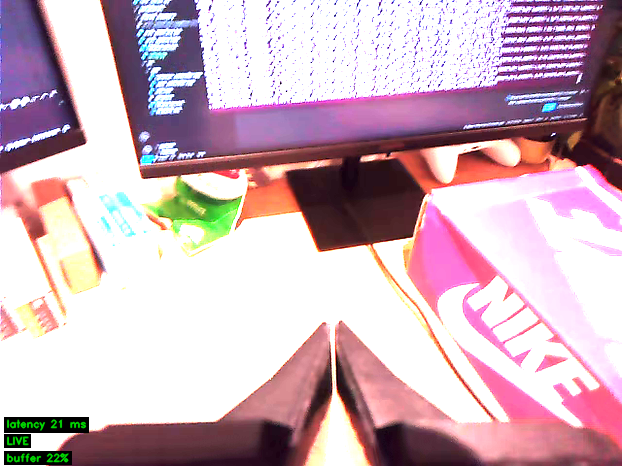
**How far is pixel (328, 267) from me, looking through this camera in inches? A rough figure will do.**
It's about 21 inches away.

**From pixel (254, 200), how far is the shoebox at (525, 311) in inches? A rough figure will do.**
The distance is about 16 inches.

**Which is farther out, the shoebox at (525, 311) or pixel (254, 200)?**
pixel (254, 200)

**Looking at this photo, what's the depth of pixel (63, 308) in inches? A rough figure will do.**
Roughly 18 inches from the viewpoint.

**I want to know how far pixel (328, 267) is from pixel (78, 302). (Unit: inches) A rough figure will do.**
11 inches

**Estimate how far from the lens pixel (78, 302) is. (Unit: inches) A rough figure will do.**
That's 19 inches.

